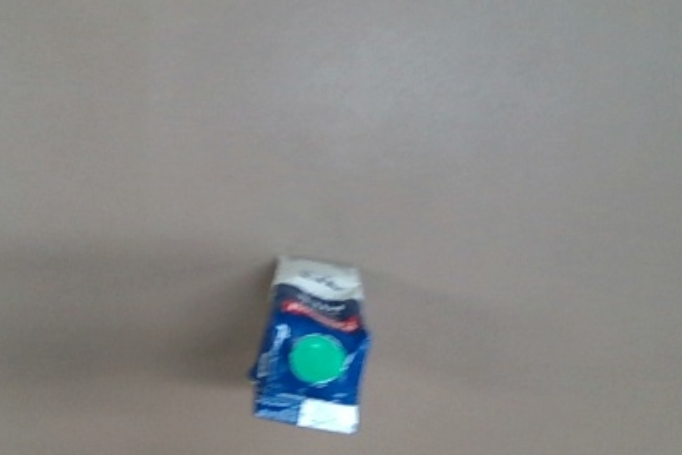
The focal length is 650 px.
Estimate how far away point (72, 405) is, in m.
0.649
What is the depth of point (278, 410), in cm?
44.2
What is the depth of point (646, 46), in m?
0.578
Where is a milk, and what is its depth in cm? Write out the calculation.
Location: (313, 352)
Opposite edges: (263, 337), (367, 352)
Size in pixels = sqrt((367 - 263)**2 + (352 - 337)**2) = 105 px
Physical size ~ 7.3 cm
Distance = focal length * physical size / size in pixels = 650 * 7.3 / 105 = 45.2 cm
